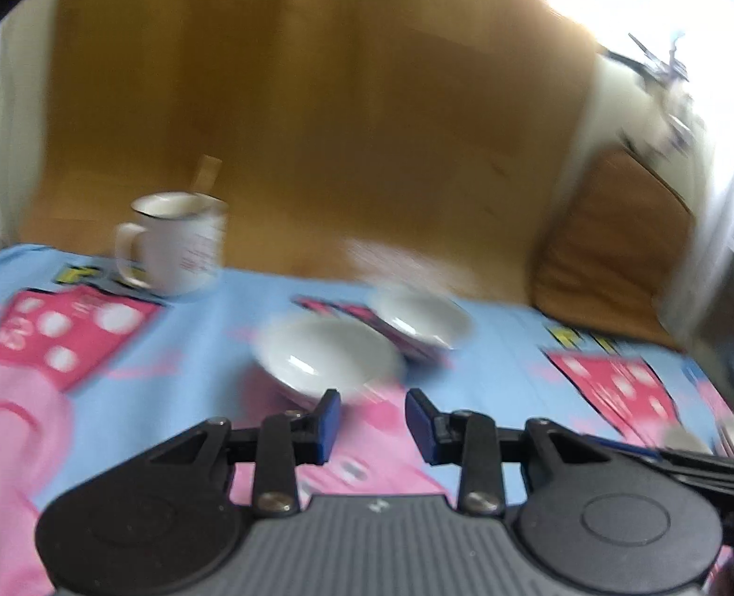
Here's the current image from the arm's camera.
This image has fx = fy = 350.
How far into the scene is the white mug at (175, 247), counting from the camera?
[1] 0.420 m [2] 0.122 m [3] 0.278 m [4] 0.184 m

[3]

From the camera's point of view, which is nearer: point (598, 229) or point (581, 94)?
[1] point (598, 229) [2] point (581, 94)

[2]

Find the distance between point (395, 333) and the camera.
[1] 0.268 m [2] 0.161 m [3] 0.058 m [4] 0.097 m

[1]

